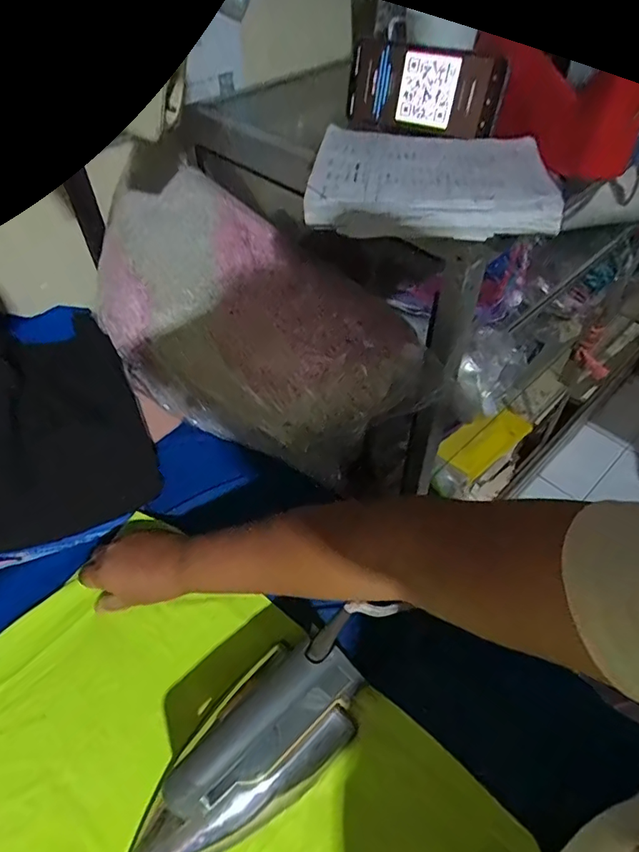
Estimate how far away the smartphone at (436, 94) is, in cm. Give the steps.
Opposite edges: (349, 81), (501, 101)
Real size across the view ≈ 16.7 cm
Size in the image = √((501 − 349)² + (101 − 81)²) = 153 px
Focal length ≈ 500 px
Distance = focal length × real size / size in the image = 500 × 16.7 / 153 = 54.6 cm
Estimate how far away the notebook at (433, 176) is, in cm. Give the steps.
Opposite edges: (307, 180), (563, 198)
Real size across the view ≈ 23.1 cm
Size in the image = √((563 − 307)² + (198 − 180)²) = 257 px
Distance = focal length × real size / size in the image = 500 × 23.1 / 257 = 44.9 cm
